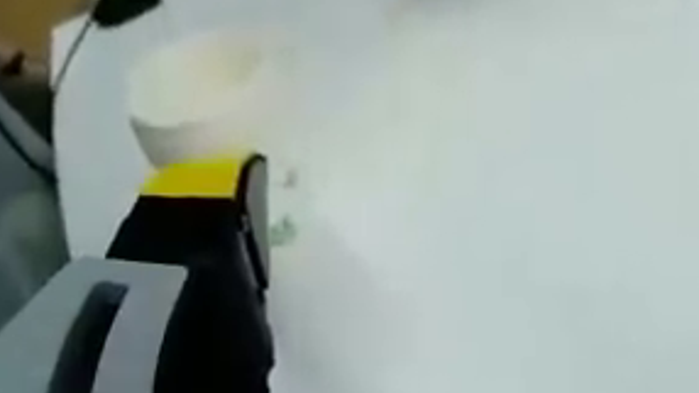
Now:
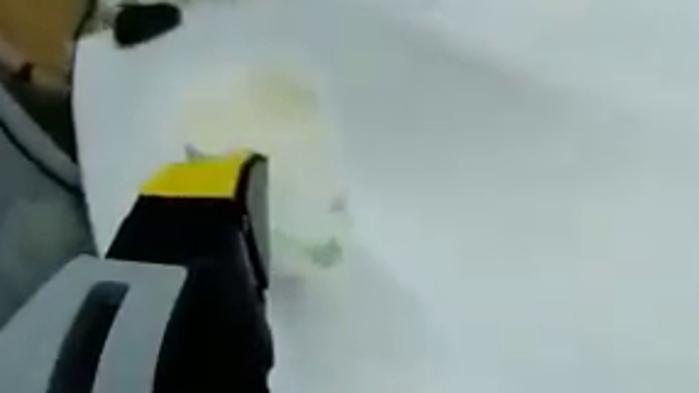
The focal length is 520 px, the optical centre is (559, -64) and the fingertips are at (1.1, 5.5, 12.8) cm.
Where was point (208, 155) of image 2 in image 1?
[177, 136]
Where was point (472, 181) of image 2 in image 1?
[449, 155]
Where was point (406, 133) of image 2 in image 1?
[383, 105]
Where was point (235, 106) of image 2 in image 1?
[209, 82]
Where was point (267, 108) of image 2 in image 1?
[238, 82]
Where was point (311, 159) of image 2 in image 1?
[277, 134]
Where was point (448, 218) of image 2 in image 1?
[420, 193]
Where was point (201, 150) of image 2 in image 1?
[153, 123]
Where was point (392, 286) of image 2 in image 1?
[356, 264]
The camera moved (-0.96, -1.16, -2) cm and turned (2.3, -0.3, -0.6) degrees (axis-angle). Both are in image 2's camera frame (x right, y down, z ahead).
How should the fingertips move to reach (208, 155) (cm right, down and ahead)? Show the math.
Match in image 1: (177, 136)
Lens distortion: too large to triangulate
Estimated depth ≈ 16.0 cm
Right of the camera ≈ -14.1 cm
Down from the camera ≈ 8.8 cm
From the fingertips = (right, down, depth) − fingertips = (-14.1, 8.8, 16.0) − (1.1, 5.5, 12.8) = (-15.2, 3.3, 3.2) cm
Between the fingers? no
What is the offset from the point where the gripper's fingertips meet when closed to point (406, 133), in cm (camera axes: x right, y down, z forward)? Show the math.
Match in image 1: (383, 105)
Lens distortion: significant, but it mostly cancels in the depth
Without the rotation = (383, 105) rotated by (-2.3, 0.3, 0.6) degrees = (382, 126)
Parallax in x = 382 − 406 = -24 px
Pixels from centre = 382 − 559 = -177 px
Depth = (focal length × move right − pixels from centre × move ahead) ÷ parallax = (520 × (-0.96) − (-177) × (-2)) ÷ (-24) = (-499.2 − 354) ÷ (-24) = -853.2 ÷ (-24) = 35.6 cm
Right of the camera ≈ -11.4 cm
Down from the camera ≈ 14.7 cm
From the fingertips = (right, down, depth) − fingertips = (-11.4, 14.7, 35.6) − (1.1, 5.5, 12.8) = (-12.5, 9.2, 22.8) cm
Between the fingers? no
